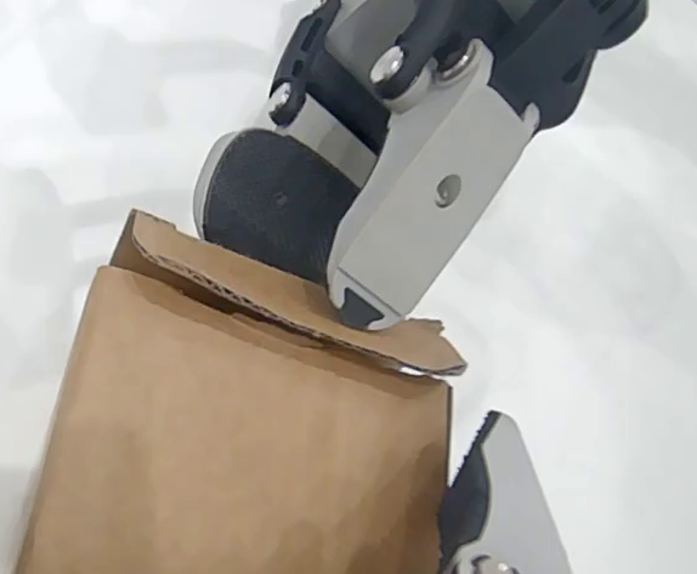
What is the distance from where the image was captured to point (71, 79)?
21.4 centimetres

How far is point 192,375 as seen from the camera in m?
0.104

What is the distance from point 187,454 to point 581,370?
0.244 m

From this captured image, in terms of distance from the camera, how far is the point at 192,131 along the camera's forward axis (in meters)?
0.235

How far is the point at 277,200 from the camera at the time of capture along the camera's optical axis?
0.147 m

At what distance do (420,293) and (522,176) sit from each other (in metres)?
0.238

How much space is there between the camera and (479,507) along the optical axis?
0.338 ft

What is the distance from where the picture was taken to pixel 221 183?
14.2 centimetres

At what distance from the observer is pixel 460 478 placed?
0.370 feet

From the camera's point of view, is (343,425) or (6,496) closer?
(343,425)

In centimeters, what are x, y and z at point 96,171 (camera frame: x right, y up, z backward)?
(-8.9, 4.3, -20.3)

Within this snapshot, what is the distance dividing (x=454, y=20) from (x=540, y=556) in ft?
0.306

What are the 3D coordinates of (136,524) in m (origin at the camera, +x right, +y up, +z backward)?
(-0.033, -0.038, -0.085)

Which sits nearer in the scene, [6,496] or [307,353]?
[307,353]

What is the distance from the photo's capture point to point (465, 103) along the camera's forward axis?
0.115m

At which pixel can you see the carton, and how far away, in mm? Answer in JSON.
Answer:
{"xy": [230, 516], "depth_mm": 95}

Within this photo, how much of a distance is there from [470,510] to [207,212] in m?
0.087

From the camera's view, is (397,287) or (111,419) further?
(397,287)
